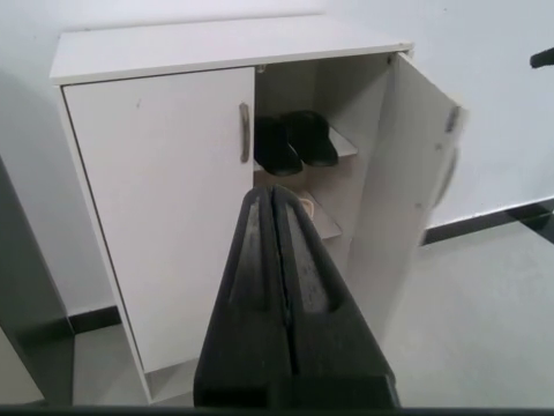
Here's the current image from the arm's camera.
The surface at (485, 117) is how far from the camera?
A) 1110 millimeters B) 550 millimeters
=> A
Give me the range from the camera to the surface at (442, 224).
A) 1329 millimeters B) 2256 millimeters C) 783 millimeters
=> A
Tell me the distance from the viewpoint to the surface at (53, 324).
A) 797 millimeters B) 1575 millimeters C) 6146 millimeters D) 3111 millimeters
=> A
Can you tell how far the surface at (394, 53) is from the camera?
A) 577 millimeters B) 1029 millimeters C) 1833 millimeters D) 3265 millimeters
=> A
